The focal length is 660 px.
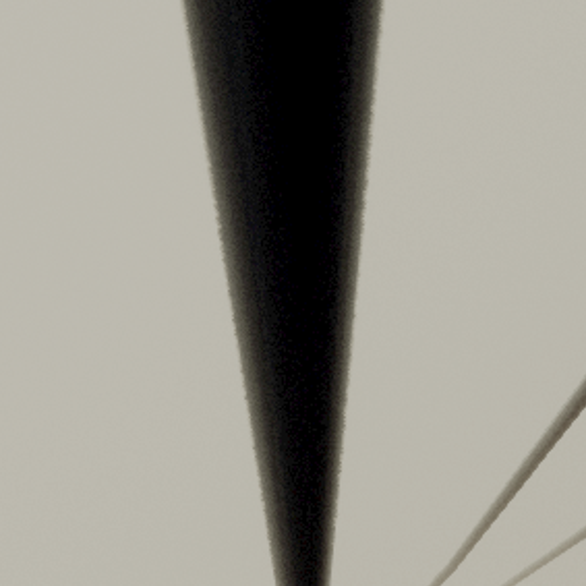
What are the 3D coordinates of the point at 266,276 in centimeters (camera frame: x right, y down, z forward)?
(-1, -1, 37)

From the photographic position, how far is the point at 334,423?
0.57 metres

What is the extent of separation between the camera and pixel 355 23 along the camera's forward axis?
241 mm

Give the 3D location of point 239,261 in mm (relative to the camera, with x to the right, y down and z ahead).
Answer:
(-27, -19, 370)

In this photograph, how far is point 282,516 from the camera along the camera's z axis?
2.39 ft

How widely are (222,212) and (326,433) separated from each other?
0.27 m

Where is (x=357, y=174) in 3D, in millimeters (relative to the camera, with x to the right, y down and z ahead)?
(32, -60, 329)

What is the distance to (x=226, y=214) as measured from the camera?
0.34 meters

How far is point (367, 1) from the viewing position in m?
0.24

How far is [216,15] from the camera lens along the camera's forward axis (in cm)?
24

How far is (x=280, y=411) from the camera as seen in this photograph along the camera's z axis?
20.0 inches

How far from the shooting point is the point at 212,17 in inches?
9.4

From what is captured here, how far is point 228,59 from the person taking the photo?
251mm
